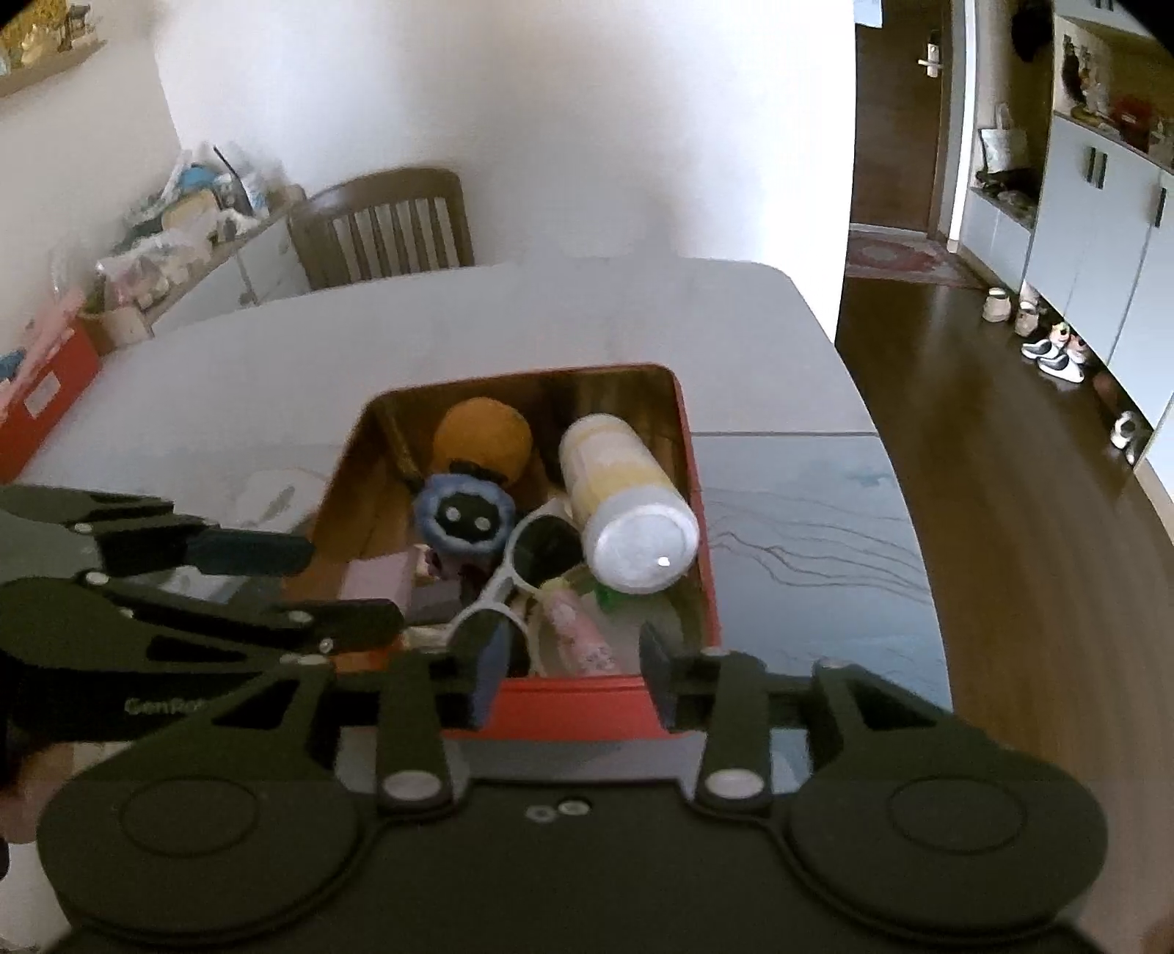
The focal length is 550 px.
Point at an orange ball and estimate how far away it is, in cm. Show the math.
Location: (481, 437)
Edges: (435, 429), (532, 448)
Size in the image = sqrt((532 - 435)**2 + (448 - 429)**2) = 99 px
Actual size ~ 5.5 cm
Distance = focal length * actual size / size in the image = 550 * 5.5 / 99 = 30.6 cm
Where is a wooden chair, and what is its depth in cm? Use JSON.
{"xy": [389, 228], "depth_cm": 110.2}
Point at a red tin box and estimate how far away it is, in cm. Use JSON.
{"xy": [698, 529], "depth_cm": 20.6}
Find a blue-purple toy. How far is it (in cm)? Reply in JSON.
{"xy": [459, 518], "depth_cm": 25.0}
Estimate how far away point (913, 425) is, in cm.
135.5
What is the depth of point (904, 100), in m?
1.744
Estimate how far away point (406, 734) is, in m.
0.067
